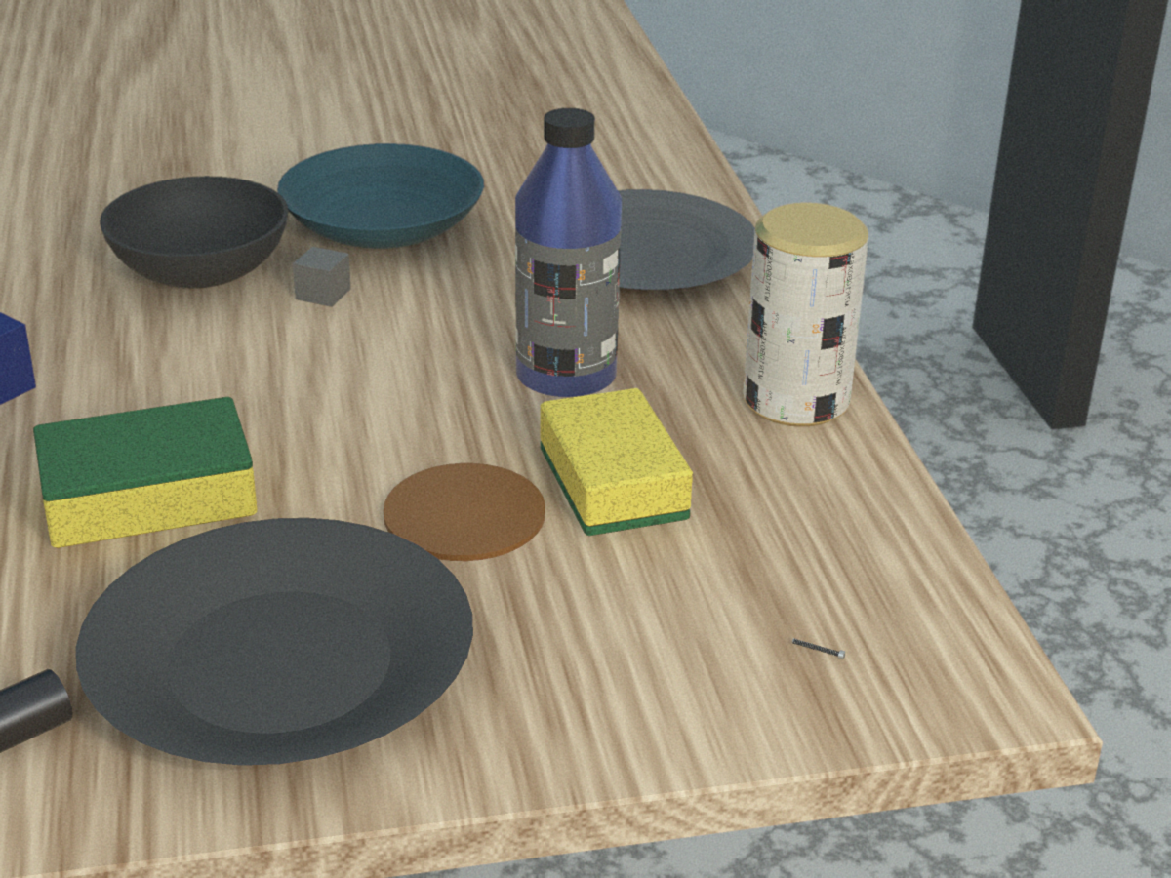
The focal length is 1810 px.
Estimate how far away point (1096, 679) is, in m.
2.365
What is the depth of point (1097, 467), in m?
2.790
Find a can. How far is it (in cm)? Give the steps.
Pixel: (804, 313)
Edges: (791, 426), (814, 203)
Size in the image = √((814 − 791)² + (426 − 203)²) = 224 px
True size ≈ 13.4 cm
Depth = focal length × true size / size in the image = 1810 × 13.4 / 224 = 108.3 cm
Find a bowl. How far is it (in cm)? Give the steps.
Pixel: (381, 193)
Edges: (281, 196), (480, 196)
Size in the image = 480 − 281 = 199 px
True size ≈ 14.3 cm
Depth = focal length × true size / size in the image = 1810 × 14.3 / 199 = 130.1 cm
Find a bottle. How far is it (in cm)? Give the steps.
Pixel: (567, 263)
Edges: (515, 252), (620, 252)
Size in the image = 620 − 515 = 105 px
True size ≈ 6.3 cm
Depth = focal length × true size / size in the image = 1810 × 6.3 / 105 = 108.6 cm
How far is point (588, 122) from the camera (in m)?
1.053
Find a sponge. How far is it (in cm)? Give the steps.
Pixel: (143, 471)
Edges: (41, 487), (249, 452)
Size in the image = √((249 − 41)² + (487 − 452)²) = 211 px
True size ≈ 11.2 cm
Depth = focal length × true size / size in the image = 1810 × 11.2 / 211 = 96.1 cm
